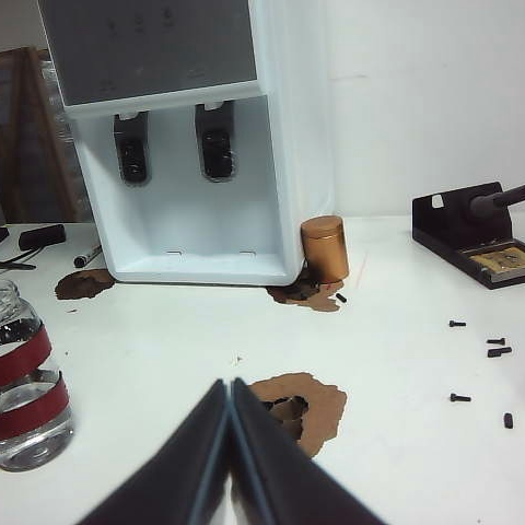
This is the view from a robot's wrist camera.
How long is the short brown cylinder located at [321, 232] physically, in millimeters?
~73 mm.
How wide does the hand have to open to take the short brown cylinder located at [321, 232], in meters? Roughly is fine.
~0.04 m.
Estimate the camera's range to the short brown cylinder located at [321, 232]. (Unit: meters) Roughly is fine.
~0.54 m.
